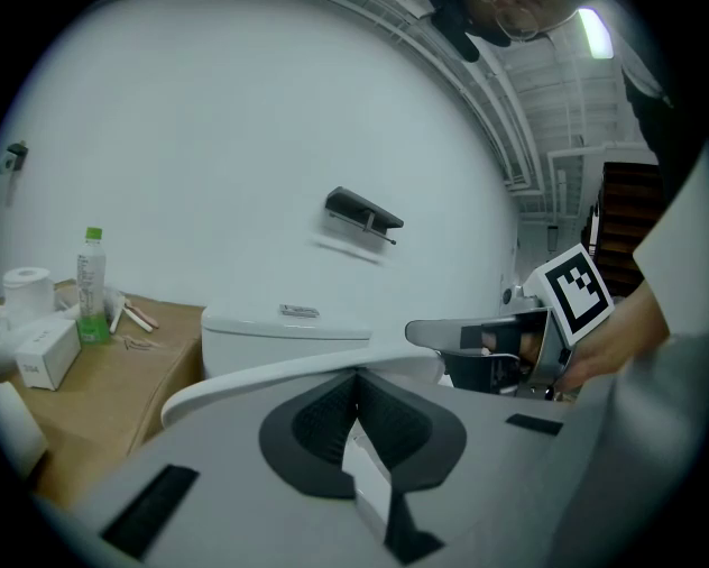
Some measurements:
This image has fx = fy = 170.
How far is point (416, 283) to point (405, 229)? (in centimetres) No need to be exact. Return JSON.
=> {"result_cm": 28}
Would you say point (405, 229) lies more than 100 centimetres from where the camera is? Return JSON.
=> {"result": false}
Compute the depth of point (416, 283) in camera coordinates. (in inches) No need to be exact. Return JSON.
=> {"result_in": 33}
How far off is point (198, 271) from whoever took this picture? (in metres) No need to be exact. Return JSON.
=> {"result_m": 0.38}
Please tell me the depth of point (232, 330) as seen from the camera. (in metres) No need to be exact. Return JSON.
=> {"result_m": 0.24}
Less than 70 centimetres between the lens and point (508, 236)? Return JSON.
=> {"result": false}
